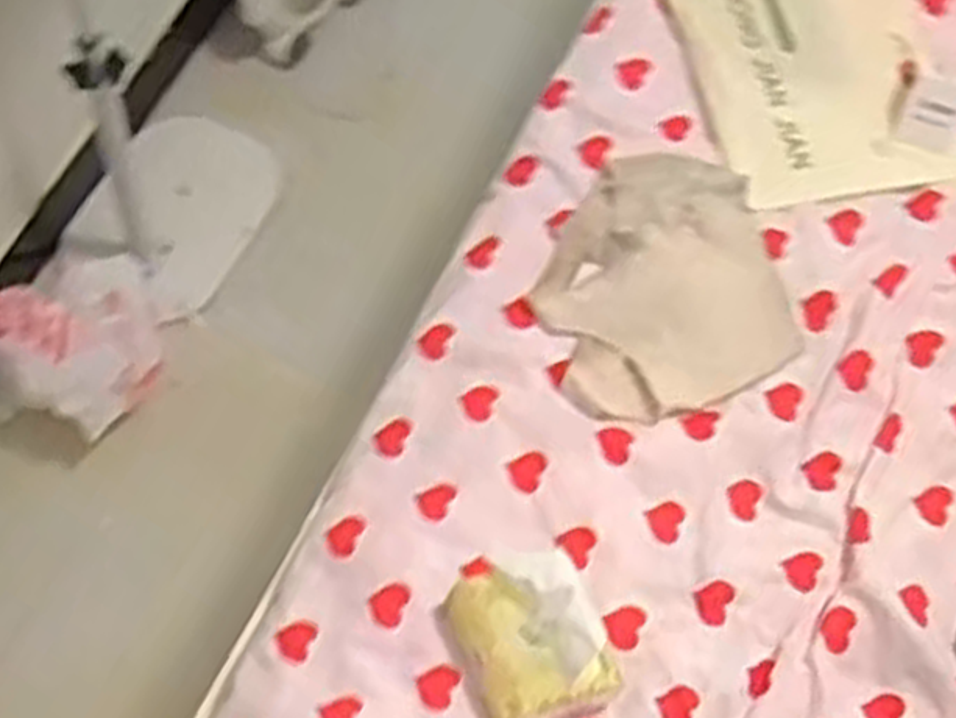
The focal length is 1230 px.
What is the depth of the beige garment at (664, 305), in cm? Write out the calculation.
Edges: (614, 159), (711, 409)
True size ≈ 23.9 cm
Apparent size = √((711 - 614)² + (409 - 159)²) = 268 px
Distance = focal length · true size / apparent size = 1230 · 23.9 / 268 = 109.7 cm
